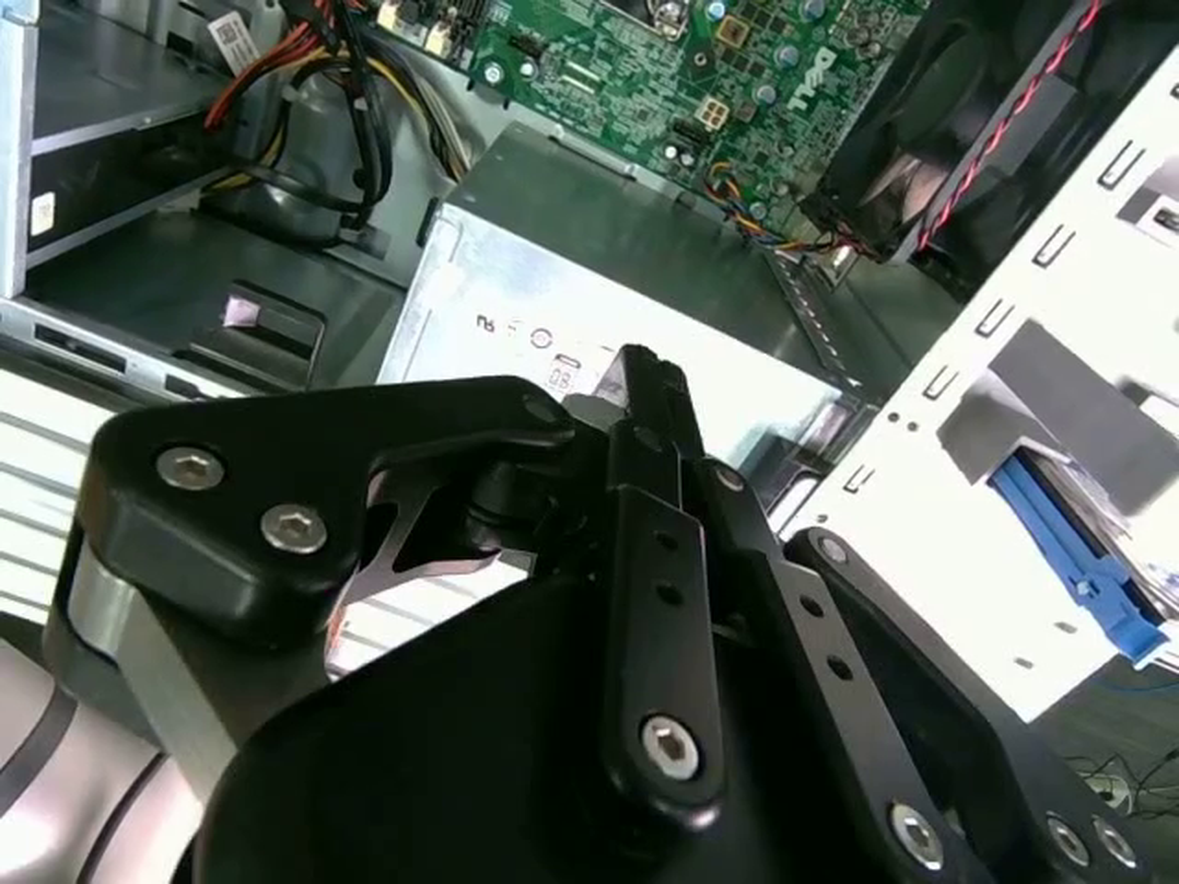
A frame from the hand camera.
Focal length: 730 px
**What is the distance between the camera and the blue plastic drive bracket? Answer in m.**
0.297 metres.

